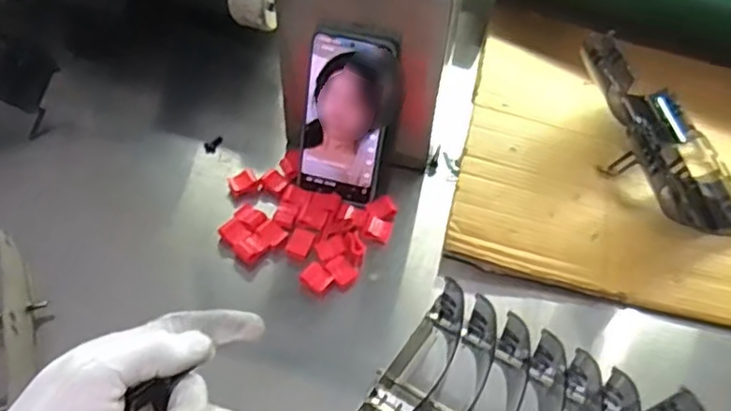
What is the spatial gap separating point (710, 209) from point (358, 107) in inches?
13.87

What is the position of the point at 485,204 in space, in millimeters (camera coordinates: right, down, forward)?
(115, 0, 635)

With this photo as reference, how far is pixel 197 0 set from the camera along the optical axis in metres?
0.776

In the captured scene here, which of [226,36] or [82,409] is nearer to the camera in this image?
[82,409]

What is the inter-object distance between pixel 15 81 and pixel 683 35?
2.413 ft

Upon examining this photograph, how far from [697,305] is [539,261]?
0.478ft

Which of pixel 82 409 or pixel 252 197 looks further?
pixel 252 197

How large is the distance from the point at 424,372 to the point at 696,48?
49.0cm

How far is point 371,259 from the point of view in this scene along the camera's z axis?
82.6 cm

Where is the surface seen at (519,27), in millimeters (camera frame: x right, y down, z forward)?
(194, -223, 849)

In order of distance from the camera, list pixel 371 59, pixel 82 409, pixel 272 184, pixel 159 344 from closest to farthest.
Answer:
pixel 82 409
pixel 159 344
pixel 371 59
pixel 272 184

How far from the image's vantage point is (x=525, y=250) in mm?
610

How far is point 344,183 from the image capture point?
2.112ft

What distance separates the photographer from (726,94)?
2.464ft

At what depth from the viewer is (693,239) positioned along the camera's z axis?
24.89 inches

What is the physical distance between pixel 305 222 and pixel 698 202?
0.377 metres

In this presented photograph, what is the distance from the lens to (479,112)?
2.332ft

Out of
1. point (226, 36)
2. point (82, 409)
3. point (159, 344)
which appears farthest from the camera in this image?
point (226, 36)

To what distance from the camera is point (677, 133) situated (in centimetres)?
70.0

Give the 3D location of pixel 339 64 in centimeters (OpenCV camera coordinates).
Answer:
(-2.3, -12.2, 58.6)

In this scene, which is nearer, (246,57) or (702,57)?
(702,57)

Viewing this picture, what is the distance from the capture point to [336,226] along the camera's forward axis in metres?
0.622

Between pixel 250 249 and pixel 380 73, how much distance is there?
19.5cm
